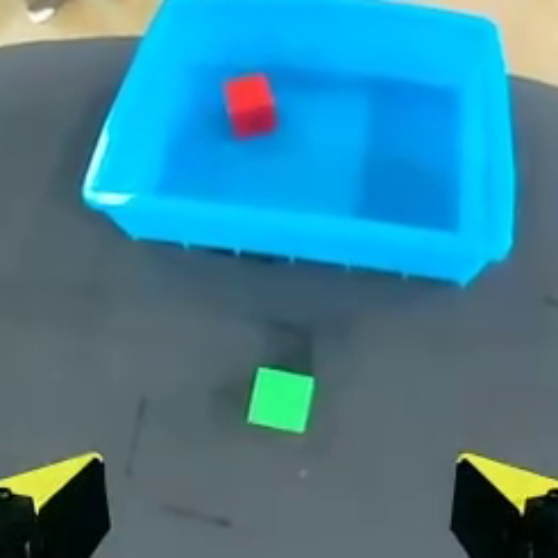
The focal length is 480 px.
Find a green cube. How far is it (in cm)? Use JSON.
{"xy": [280, 393], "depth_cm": 24.8}
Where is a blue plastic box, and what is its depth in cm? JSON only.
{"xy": [384, 166], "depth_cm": 30.7}
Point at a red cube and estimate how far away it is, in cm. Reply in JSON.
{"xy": [248, 96], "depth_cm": 29.3}
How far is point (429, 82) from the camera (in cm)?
31.7
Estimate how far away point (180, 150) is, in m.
0.320
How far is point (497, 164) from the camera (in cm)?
22.9
